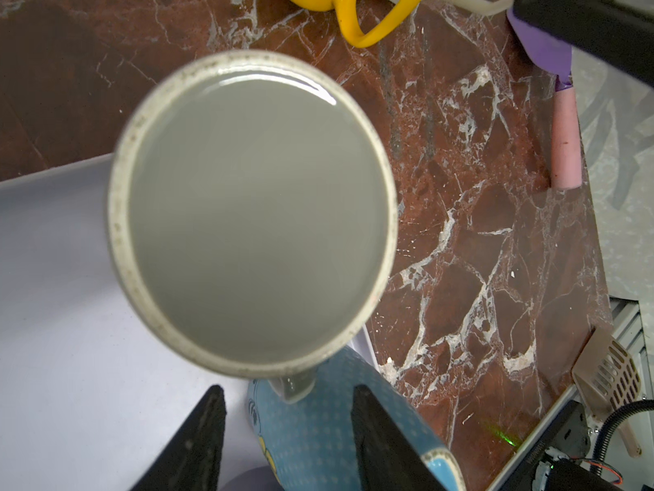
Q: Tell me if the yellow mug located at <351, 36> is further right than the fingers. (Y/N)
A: Y
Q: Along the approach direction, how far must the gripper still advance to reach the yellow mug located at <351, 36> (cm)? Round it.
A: About 16 centimeters along the axis.
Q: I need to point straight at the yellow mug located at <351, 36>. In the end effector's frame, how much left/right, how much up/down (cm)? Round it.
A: Move the gripper 4 centimeters right and 12 centimeters up.
